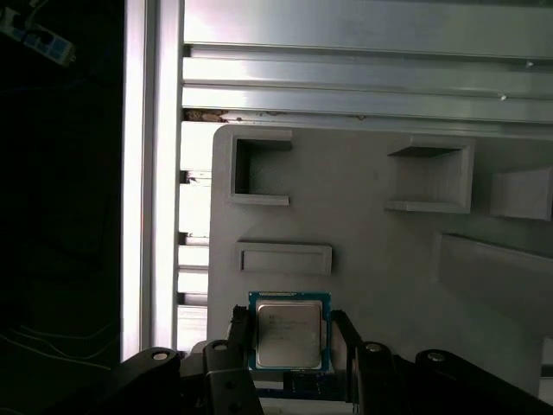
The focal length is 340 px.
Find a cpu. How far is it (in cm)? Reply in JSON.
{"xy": [289, 330], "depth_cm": 15.5}
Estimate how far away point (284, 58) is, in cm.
21.7
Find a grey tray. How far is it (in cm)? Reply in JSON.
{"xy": [389, 277], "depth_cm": 21.6}
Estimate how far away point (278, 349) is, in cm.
15.6
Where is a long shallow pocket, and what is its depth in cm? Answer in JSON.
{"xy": [284, 258], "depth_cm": 20.7}
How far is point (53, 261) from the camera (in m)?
1.079
